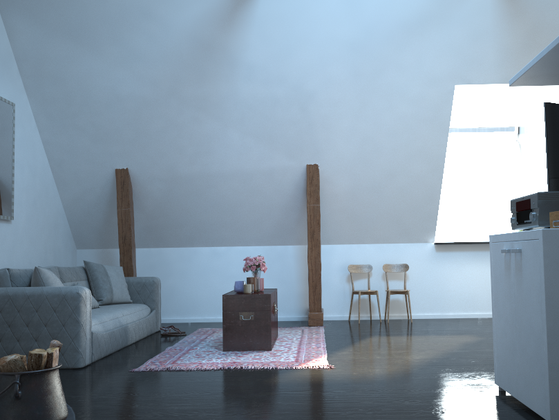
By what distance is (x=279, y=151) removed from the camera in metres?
6.99

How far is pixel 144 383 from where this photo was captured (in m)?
4.04

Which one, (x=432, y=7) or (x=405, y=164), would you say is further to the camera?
(x=405, y=164)

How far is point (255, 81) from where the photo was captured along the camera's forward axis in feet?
21.3

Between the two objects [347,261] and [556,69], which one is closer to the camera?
[556,69]

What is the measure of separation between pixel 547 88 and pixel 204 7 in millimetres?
3755

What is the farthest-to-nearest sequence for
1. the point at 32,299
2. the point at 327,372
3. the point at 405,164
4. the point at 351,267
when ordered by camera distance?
1. the point at 351,267
2. the point at 405,164
3. the point at 32,299
4. the point at 327,372

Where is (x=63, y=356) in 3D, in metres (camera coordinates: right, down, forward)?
(-1.61, 1.10, 4.64)

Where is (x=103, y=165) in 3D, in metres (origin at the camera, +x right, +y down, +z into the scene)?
(-2.03, -0.52, 7.18)

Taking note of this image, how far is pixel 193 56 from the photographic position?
6351 mm

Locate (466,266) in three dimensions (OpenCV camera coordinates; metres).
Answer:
(2.36, 0.71, 7.65)

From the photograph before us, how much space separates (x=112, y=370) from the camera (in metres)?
4.55

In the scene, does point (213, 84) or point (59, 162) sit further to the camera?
point (59, 162)

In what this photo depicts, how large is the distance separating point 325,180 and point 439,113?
4.92ft

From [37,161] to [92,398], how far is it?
3.97 m

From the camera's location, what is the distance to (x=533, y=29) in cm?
604

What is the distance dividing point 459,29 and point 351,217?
2543 millimetres

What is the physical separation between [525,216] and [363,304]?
4.48 meters

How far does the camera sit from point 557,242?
9.16 feet

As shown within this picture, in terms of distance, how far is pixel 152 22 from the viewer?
6158 mm

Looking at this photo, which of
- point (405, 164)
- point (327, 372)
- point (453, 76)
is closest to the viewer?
point (327, 372)

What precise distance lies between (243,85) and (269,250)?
226 centimetres

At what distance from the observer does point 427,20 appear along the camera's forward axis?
6033 millimetres
